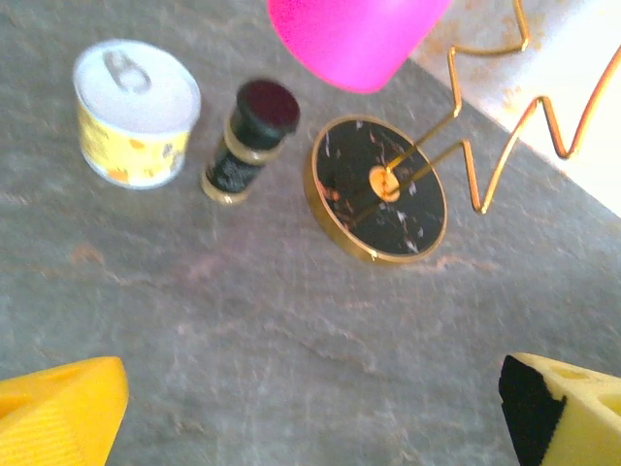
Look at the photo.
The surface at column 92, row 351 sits 23 centimeters from the camera.
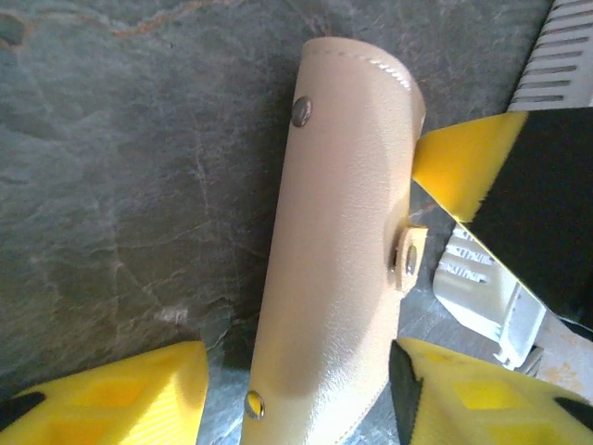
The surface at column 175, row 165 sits 8 centimeters from the camera.
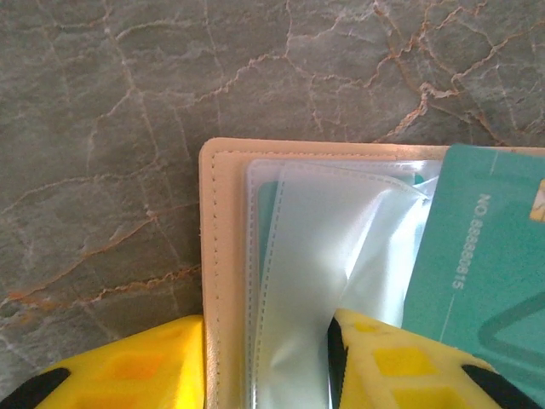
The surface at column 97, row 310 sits 9 centimeters from the camera.
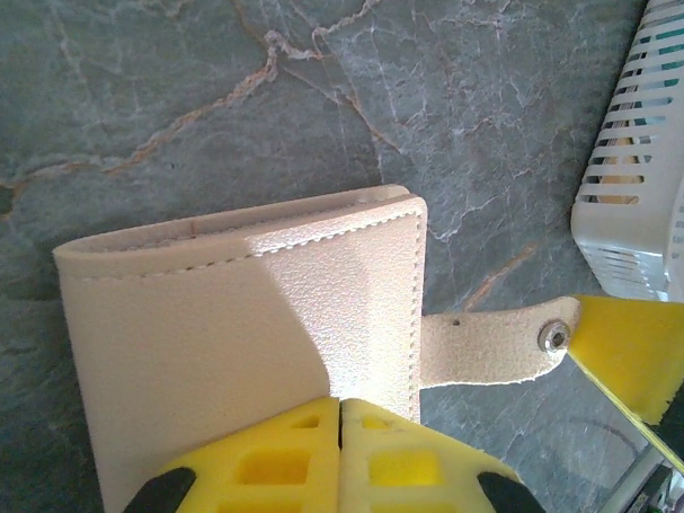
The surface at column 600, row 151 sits 20 centimeters from the camera.
